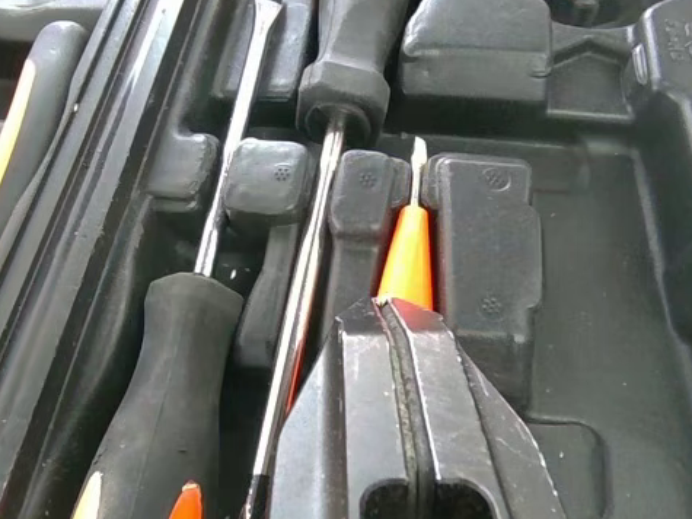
Of pixel 431,343 and pixel 628,228, the lower depth value goes to pixel 431,343.
Depth-wise, pixel 488,18 exceeds pixel 182,429 by 46mm.
The image puts pixel 456,330 at a depth of 103mm.
The scene depth at pixel 112,423 is 99mm.
Along the camera's viewing axis, pixel 222,384 is 109mm out.
